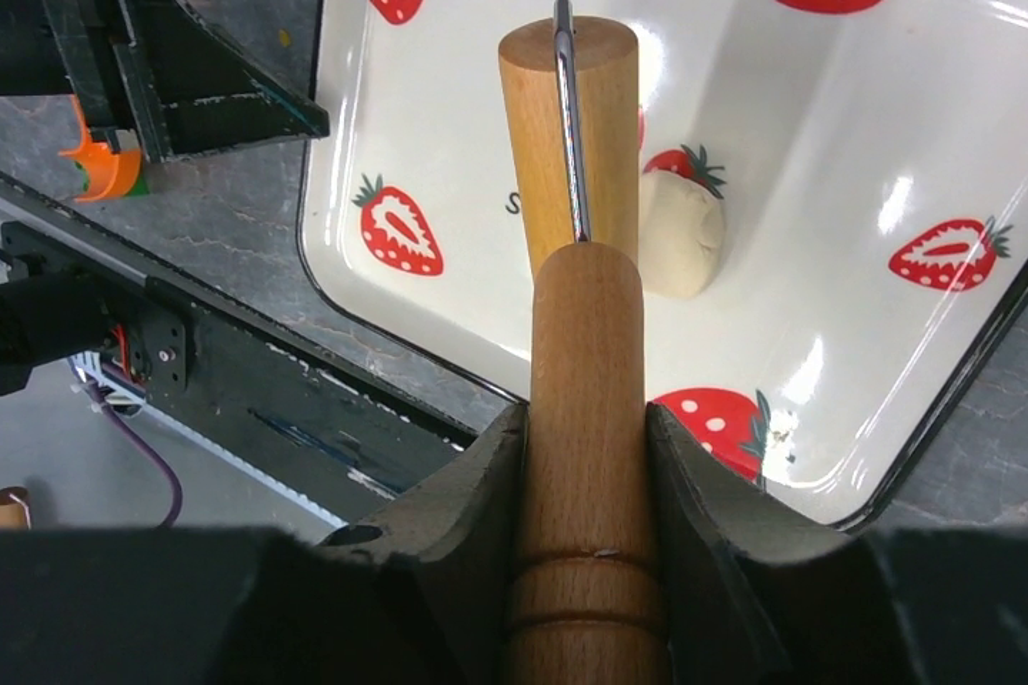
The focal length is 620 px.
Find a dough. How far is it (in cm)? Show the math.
Location: (683, 229)
Endpoints: (680, 297), (683, 179)
Size in the image = sqrt((683 - 680)^2 + (297 - 179)^2) = 118 px
Actual size ≈ 5.6 cm
Depth = focal length * actual size / size in the image = 620 * 5.6 / 118 = 29.4 cm
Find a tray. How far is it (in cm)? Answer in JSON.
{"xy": [918, 127], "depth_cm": 24.6}
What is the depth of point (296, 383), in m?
0.435
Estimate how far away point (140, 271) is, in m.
0.460
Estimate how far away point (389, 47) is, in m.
0.320
